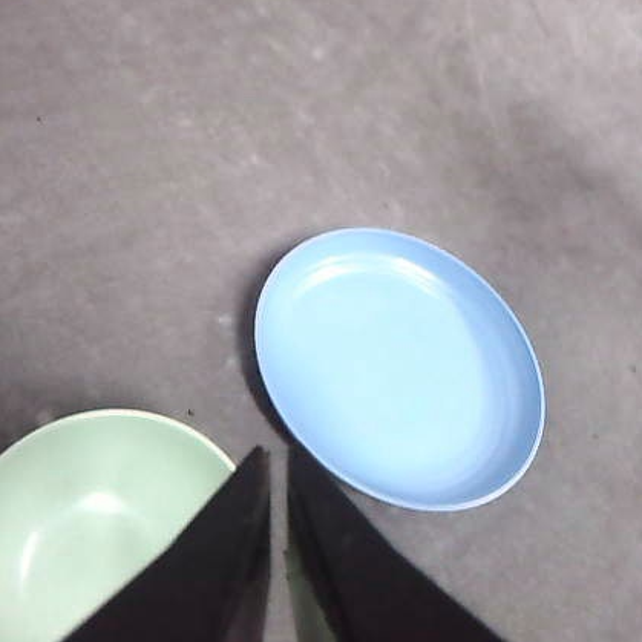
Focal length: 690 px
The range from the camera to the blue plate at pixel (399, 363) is 46 centimetres.
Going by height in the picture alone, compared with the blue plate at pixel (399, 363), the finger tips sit lower.
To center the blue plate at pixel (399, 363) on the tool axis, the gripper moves 8 centimetres to the right and 13 centimetres down.
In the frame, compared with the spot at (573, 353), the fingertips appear lower.
